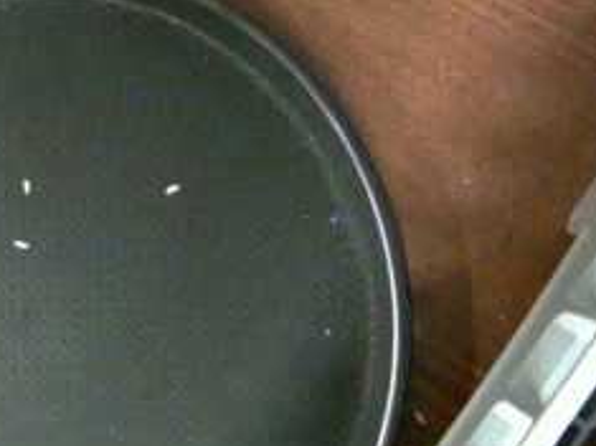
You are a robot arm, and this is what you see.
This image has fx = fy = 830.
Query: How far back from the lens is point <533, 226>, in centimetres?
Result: ~39.4 centimetres
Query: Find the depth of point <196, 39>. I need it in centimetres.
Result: ~39.6 centimetres
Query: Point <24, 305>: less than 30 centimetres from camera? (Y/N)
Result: N
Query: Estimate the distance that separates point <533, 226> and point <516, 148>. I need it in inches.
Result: ~1.4 inches
